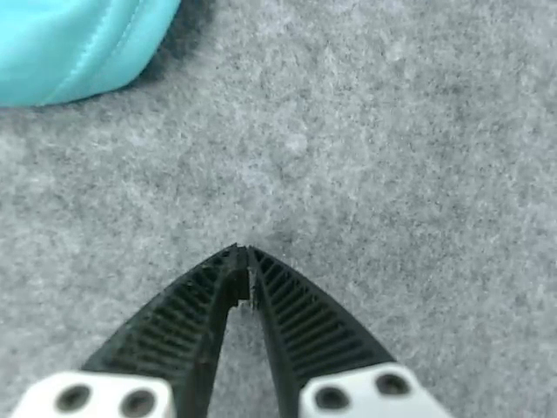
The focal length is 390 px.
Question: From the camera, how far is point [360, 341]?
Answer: 9.2 cm, roughly.

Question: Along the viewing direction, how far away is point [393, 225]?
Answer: That's 14.4 cm.

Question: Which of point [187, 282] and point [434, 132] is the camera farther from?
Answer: It would be point [434, 132].

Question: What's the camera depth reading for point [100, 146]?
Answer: It's about 13.0 cm away.

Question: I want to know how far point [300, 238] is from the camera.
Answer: Roughly 13.9 cm from the viewpoint.

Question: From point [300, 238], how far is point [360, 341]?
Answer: About 5.2 cm, straight-line.

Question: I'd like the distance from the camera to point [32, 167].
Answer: Somewhere near 12.8 cm.

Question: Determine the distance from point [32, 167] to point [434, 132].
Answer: I get 14.0 cm.

